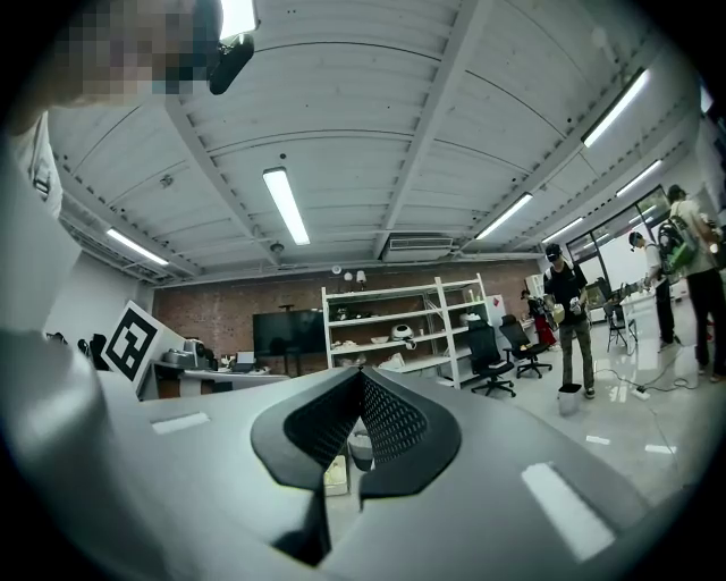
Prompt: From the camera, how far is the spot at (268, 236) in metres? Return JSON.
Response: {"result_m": 2.50}

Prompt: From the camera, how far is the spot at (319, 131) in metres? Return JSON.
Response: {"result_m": 1.14}

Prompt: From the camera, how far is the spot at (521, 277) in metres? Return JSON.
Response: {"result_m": 3.98}

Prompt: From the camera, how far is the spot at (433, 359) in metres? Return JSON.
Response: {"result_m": 2.70}

